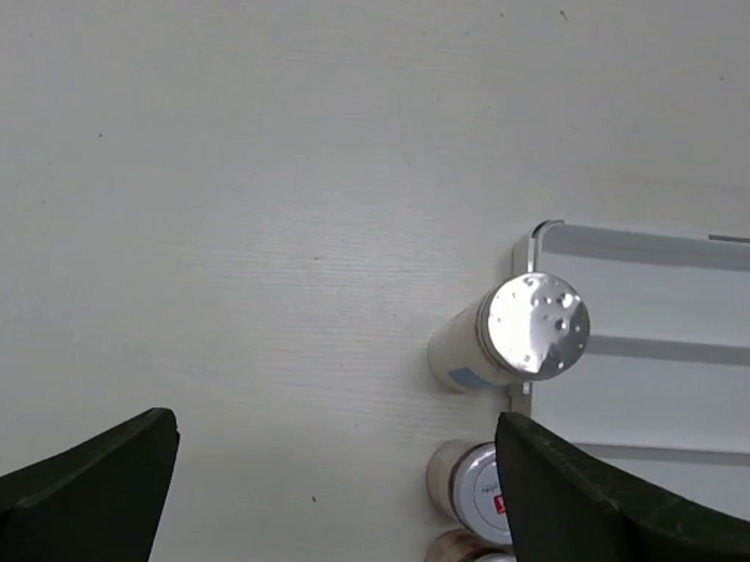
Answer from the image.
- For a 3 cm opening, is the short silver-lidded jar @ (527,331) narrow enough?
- no
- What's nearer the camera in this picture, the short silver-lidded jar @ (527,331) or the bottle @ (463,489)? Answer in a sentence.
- I'd say the short silver-lidded jar.
